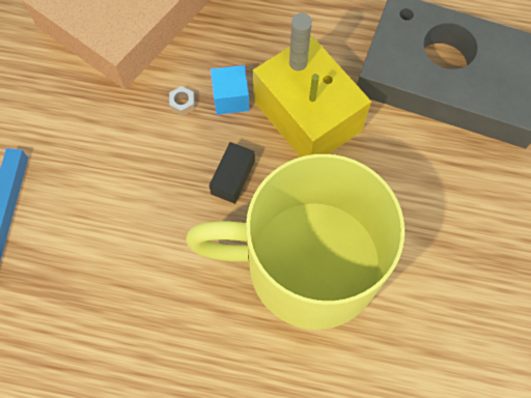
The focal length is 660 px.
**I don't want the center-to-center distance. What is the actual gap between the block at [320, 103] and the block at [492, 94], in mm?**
14 mm

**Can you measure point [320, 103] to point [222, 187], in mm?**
81 mm

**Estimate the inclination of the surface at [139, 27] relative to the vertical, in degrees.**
90 degrees

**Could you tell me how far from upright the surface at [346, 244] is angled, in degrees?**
90 degrees

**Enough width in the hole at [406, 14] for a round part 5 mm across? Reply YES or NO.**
YES

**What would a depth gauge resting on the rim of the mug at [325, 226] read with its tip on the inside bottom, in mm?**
74 mm

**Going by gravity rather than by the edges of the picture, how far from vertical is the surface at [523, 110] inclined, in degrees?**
90 degrees

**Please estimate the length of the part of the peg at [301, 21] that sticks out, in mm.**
44 mm

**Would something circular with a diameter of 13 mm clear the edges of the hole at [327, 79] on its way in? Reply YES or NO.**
NO

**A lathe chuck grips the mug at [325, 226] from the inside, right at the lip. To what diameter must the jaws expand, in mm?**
79 mm

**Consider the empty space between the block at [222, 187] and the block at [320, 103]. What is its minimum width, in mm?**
26 mm

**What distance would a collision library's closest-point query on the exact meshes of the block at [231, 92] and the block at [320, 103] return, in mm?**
4 mm

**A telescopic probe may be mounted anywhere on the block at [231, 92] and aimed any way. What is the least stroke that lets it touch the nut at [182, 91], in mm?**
14 mm

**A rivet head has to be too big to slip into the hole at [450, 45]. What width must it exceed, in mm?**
36 mm

